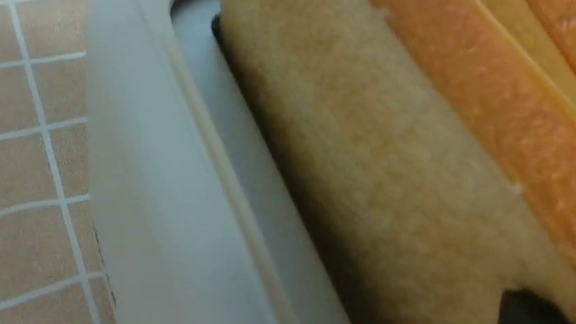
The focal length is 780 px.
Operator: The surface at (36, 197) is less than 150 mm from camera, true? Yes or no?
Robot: no
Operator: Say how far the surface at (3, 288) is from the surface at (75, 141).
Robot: 70 mm
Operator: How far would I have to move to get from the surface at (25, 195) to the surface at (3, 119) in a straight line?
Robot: 39 mm
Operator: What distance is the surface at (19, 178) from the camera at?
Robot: 318 mm
